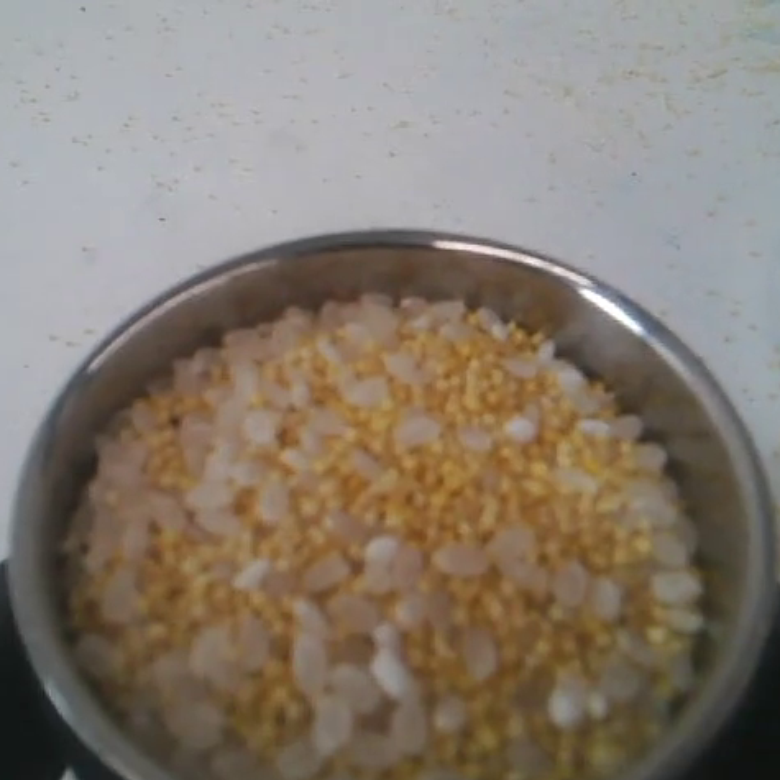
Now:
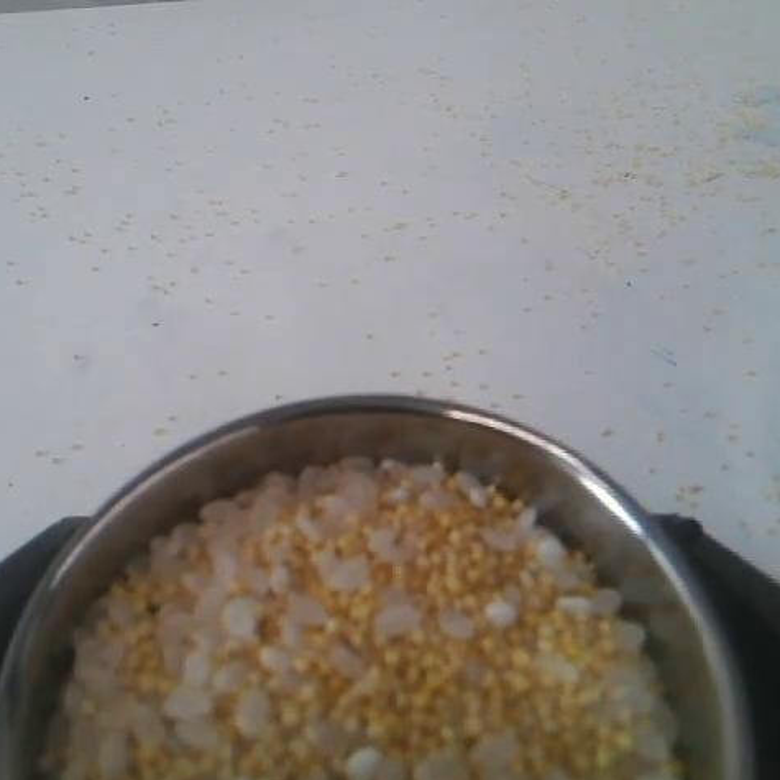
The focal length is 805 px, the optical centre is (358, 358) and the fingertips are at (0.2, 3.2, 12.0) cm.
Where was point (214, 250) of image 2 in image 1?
[217, 149]
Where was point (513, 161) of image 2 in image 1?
[516, 61]
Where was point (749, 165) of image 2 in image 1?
[754, 61]
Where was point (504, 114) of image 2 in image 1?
[507, 16]
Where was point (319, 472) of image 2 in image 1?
[340, 306]
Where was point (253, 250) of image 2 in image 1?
[256, 149]
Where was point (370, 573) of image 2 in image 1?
[389, 392]
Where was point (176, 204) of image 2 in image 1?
[177, 106]
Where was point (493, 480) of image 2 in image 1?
[514, 317]
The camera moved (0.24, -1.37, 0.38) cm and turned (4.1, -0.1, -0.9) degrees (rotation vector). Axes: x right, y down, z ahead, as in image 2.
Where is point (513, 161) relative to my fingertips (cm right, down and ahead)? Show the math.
Match in image 1: (516, 61)
Lens distortion: small
With the camera's turn undone = (516, 61) rotated by (-4.1, 0.1, 0.9) degrees = (518, 127)
Parallax in y = 127 - 161 = -34 px
Pixels from centre = 127 - 358 = -231 px
Depth = (focal length · move down - pixels from centre · move ahead) / parallax = (805 · (-1.37) - (-231) · 0.38) / (-34) = (-1102.85 - (-87.78)) / (-34) = -1015.07 / (-34) = 29.9 cm
Right of the camera = (x - centre x) · depth / focal length = (513 - 358) · 29.9 / 805 = 5.8 cm
Down from the camera = (y - centre y) · depth / focal length = (161 - 358) · 29.9 / 805 = -7.3 cm
Offset = (right, down, depth) - fingertips = (5.8, -7.3, 29.9) - (0.2, 3.2, 12.0) = (5.6, -10.5, 17.9) cm
If I closed now, would that point be between the fingertips? no
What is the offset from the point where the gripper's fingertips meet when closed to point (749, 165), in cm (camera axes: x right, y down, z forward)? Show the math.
Match in image 1: (754, 61)
Lens distortion: small
With the camera's turn undone = (754, 61) rotated by (-4.1, 0.1, 0.9) degrees = (751, 131)
Parallax in y = 131 - 165 = -34 px
Pixels from centre = 131 - 358 = -227 px
Depth = (focal length · move down - pixels from centre · move ahead) / parallax = (805 · (-1.37) - (-227) · 0.38) / (-34) = (-1102.85 - (-86.26)) / (-34) = -1016.59 / (-34) = 29.9 cm
Right of the camera ≈ 14.3 cm
Down from the camera ≈ -7.0 cm
Offset = (right, down, depth) - fingertips = (14.3, -7.0, 29.9) - (0.2, 3.2, 12.0) = (14.1, -10.2, 17.9) cm
If I closed now, would that point be between the fingertips? no
